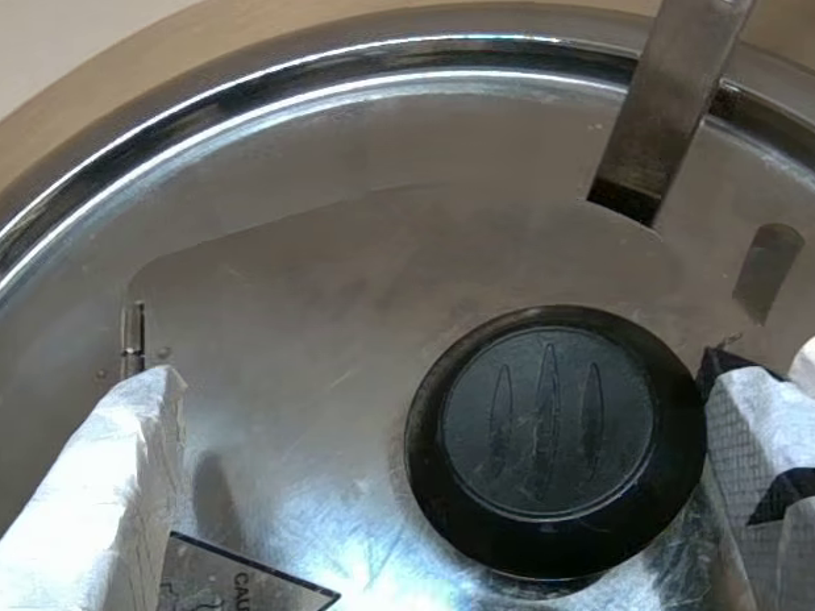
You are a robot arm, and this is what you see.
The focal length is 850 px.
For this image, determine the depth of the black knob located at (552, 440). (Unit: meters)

approximately 0.090 m

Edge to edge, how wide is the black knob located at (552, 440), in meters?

approximately 0.031 m

